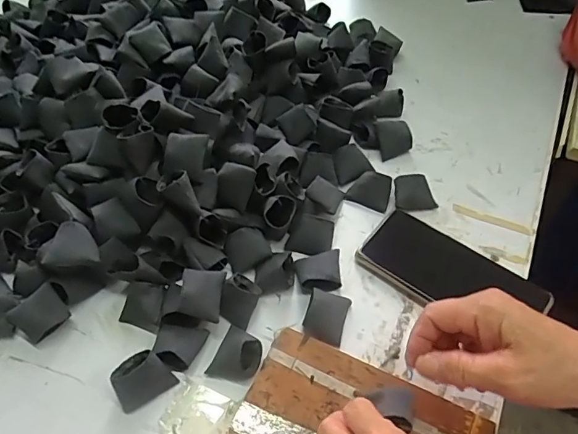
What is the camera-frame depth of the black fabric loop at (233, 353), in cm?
38.4
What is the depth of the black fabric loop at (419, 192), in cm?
48.4
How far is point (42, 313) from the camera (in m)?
0.392
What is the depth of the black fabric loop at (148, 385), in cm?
37.3
